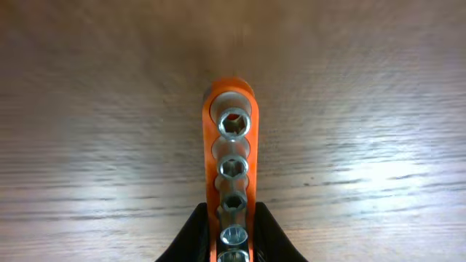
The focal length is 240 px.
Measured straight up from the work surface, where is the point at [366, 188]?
About 0.0 centimeters
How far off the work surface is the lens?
About 8.5 centimeters
